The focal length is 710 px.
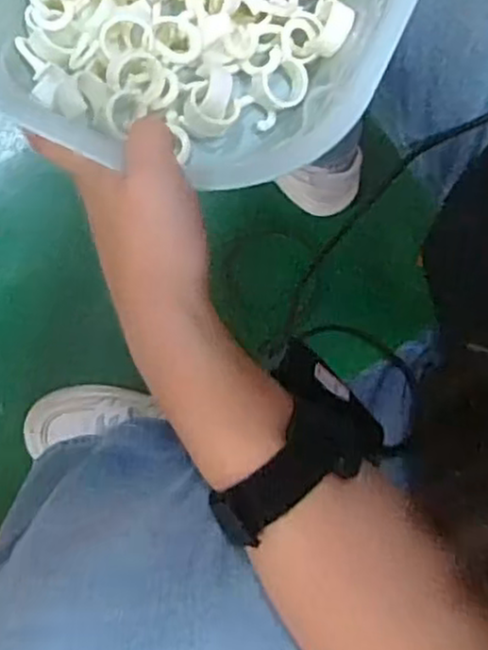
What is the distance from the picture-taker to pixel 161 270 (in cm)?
31.0

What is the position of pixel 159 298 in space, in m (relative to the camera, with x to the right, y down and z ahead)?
(-0.037, -0.013, 0.311)

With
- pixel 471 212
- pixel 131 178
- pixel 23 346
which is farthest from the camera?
pixel 23 346

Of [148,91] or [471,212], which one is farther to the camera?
[471,212]

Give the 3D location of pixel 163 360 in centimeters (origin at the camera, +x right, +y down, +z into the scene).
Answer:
(-3.6, 1.4, 31.6)

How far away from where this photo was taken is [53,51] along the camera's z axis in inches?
15.52

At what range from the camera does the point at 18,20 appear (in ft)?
1.322

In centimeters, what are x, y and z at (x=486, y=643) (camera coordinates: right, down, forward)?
(9.3, 12.1, 30.2)

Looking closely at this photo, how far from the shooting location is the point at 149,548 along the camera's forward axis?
344 mm

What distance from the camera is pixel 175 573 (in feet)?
1.110

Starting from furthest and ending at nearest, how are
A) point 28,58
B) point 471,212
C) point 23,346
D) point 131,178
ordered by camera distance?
point 23,346, point 471,212, point 28,58, point 131,178

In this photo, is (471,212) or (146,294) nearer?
(146,294)

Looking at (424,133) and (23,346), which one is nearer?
(424,133)

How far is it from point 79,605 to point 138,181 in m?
0.185

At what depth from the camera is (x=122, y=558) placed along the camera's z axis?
1.109ft

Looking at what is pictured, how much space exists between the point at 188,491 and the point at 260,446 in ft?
0.244

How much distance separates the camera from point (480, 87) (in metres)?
0.453

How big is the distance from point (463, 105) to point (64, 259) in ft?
1.760

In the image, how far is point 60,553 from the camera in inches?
13.33

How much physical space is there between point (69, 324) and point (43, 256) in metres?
0.089

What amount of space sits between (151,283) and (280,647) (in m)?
0.169

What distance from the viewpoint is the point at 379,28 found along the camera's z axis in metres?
0.363

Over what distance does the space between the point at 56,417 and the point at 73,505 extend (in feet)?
1.354
